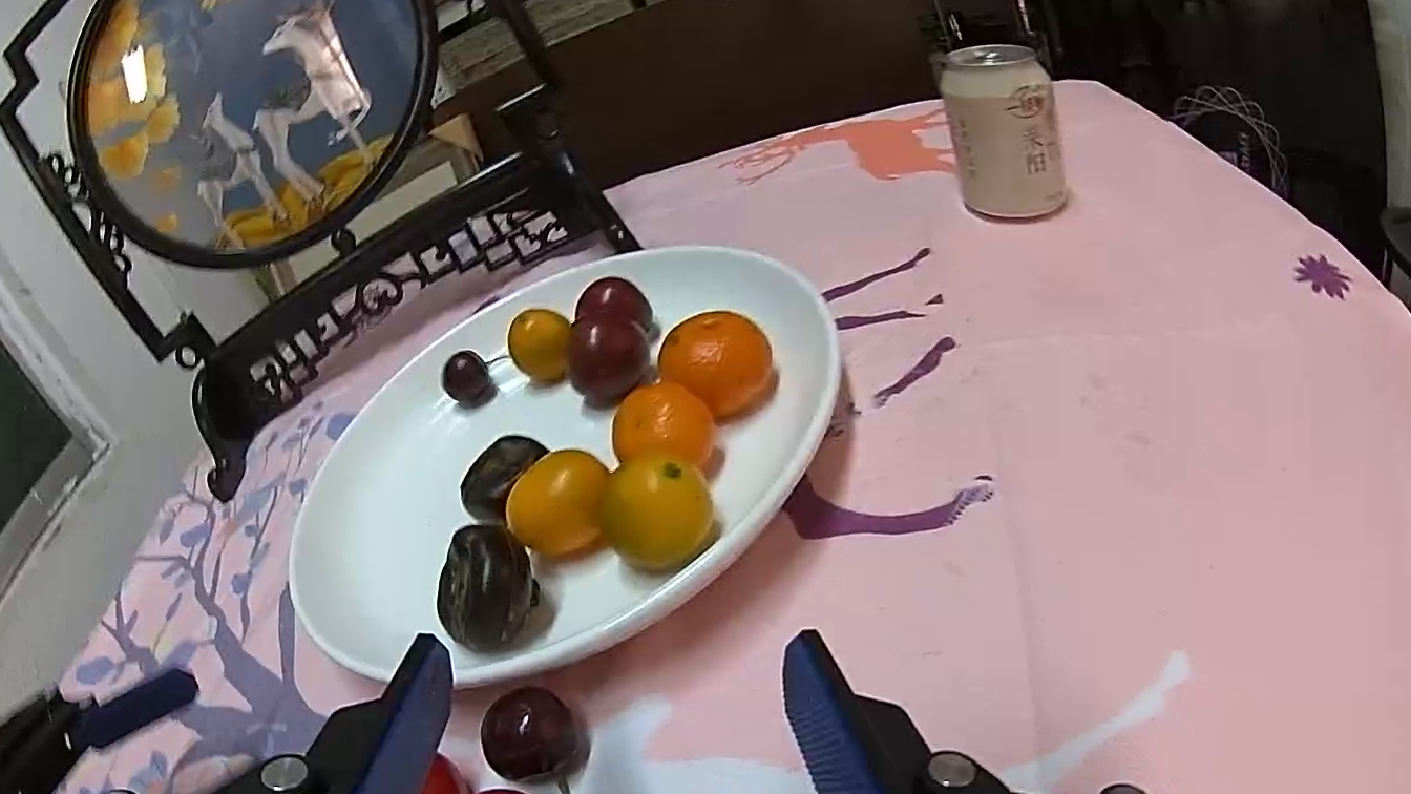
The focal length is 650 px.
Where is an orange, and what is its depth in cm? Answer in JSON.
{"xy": [657, 507], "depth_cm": 19.1}
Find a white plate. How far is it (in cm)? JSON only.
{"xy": [382, 512], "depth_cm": 30.7}
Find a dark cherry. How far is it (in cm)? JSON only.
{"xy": [528, 735], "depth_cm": 17.0}
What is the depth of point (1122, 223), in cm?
23.7
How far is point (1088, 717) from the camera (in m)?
0.121
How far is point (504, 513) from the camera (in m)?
0.246
